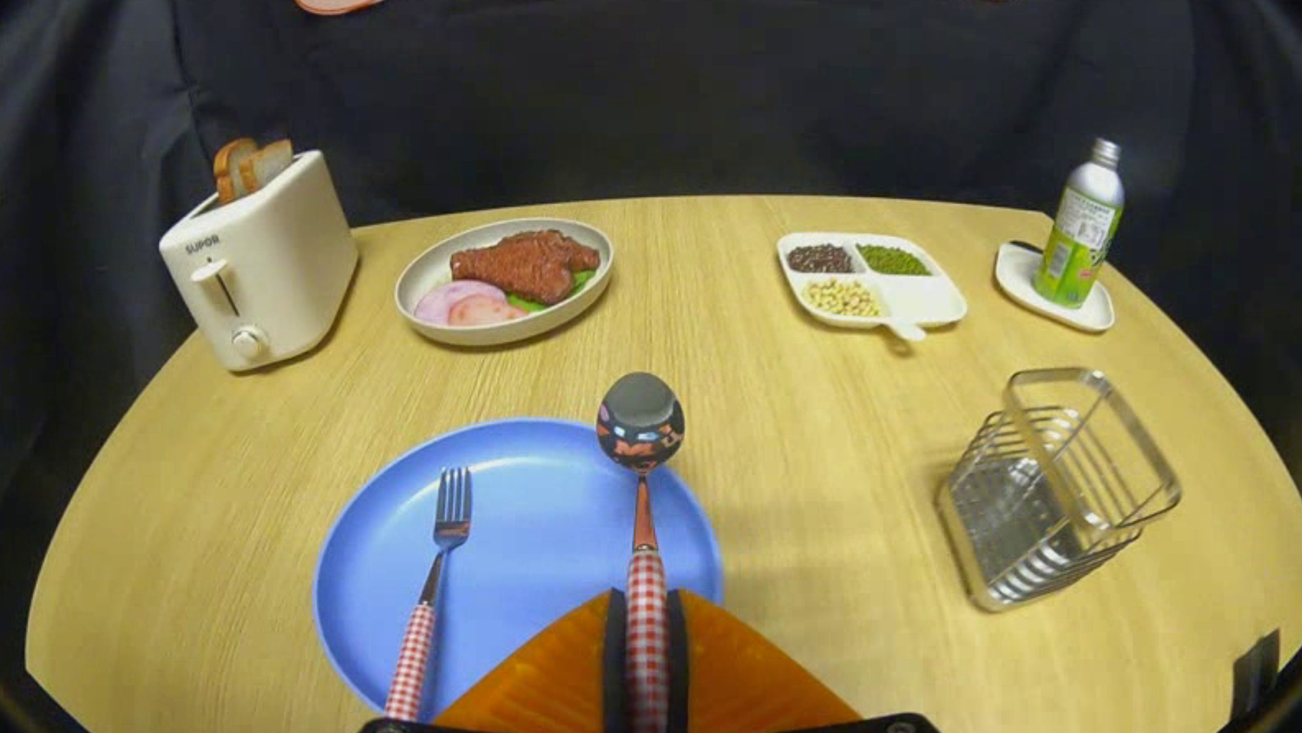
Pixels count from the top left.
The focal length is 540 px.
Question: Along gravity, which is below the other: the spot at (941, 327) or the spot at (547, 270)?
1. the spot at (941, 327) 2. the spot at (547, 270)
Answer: 1.

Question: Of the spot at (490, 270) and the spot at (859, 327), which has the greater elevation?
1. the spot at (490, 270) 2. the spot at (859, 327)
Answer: 1.

